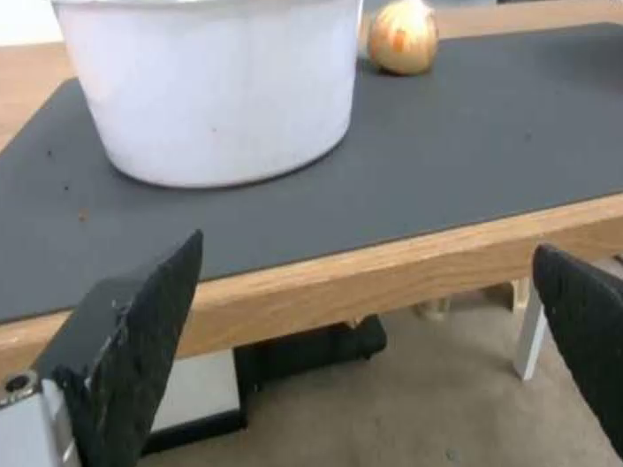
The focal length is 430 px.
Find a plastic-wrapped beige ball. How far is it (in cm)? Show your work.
Location: (402, 30)
Edge pixels: (368, 35), (437, 35)
Size in pixels = 437 - 368 = 69 px
Actual size ≈ 7.4 cm
Depth = focal length × actual size / size in pixels = 430 × 7.4 / 69 = 46.1 cm
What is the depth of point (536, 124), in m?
0.358
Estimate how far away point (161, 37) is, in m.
0.230
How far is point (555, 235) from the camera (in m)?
0.254
